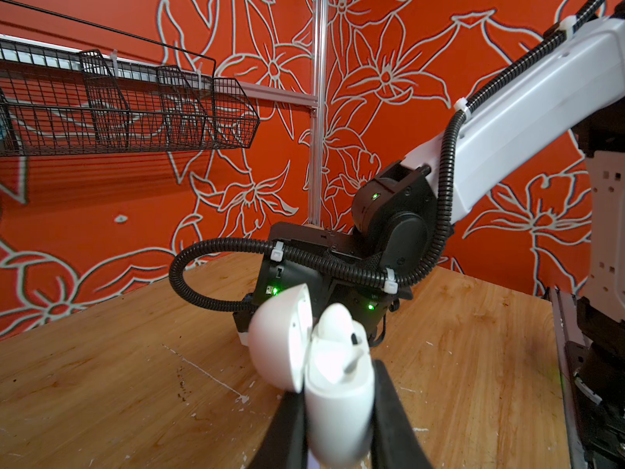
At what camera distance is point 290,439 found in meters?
0.060

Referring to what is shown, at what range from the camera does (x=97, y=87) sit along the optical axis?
18.52 inches

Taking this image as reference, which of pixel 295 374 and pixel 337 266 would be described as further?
pixel 337 266

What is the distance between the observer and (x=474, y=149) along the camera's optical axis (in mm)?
190

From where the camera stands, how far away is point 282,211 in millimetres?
896

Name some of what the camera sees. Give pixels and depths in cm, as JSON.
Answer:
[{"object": "white charging case", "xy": [339, 410], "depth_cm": 6.7}]

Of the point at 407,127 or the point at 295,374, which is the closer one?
the point at 295,374

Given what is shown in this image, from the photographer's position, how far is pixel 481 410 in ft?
1.080

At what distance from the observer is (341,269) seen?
208 millimetres

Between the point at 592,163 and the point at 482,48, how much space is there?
470 millimetres

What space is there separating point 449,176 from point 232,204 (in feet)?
2.115

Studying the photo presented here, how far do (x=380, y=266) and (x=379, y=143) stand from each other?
0.666 m

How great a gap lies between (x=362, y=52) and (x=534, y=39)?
1.389ft

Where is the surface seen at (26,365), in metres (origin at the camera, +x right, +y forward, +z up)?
(-0.395, 0.413, -0.169)

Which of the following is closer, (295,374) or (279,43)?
(295,374)

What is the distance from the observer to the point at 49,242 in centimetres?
49.2

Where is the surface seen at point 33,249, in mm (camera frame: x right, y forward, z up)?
(-456, 479, -22)

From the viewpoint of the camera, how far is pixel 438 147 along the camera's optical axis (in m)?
0.196
